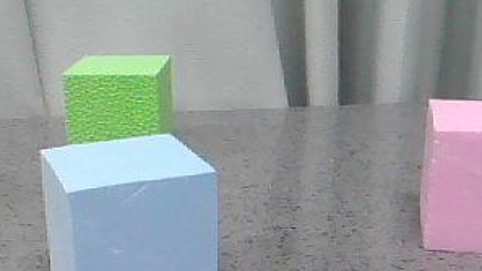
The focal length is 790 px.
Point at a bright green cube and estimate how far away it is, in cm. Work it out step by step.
Pixel: (119, 96)
Endpoints: (65, 100), (170, 93)
Size in pixels = √((170 − 65)² + (100 − 93)²) = 105 px
Actual size ≈ 6.8 cm
Distance = focal length × actual size / size in pixels = 790 × 6.8 / 105 = 51.2 cm
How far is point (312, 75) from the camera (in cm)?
65.1
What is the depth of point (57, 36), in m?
0.63
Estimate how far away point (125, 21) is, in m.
0.62
